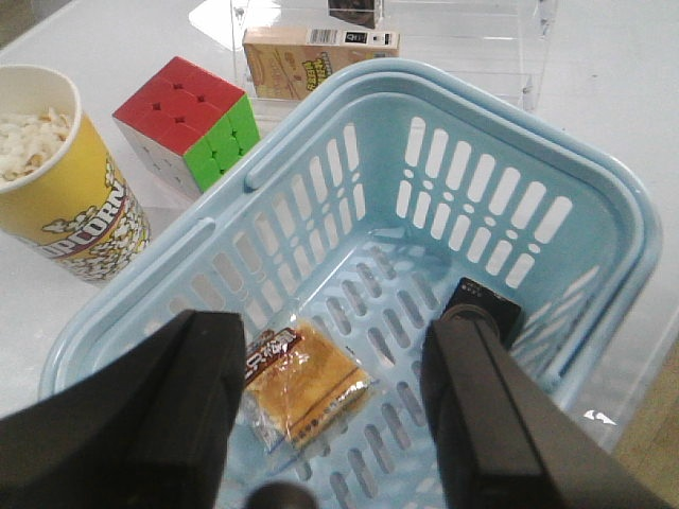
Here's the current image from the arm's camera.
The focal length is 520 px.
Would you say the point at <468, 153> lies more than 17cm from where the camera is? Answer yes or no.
yes

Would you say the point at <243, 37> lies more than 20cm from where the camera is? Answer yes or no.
yes

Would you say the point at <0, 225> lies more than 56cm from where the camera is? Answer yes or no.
no

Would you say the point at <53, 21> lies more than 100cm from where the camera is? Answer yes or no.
no

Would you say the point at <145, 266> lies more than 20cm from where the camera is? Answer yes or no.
yes

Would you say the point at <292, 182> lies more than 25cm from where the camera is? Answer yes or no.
yes

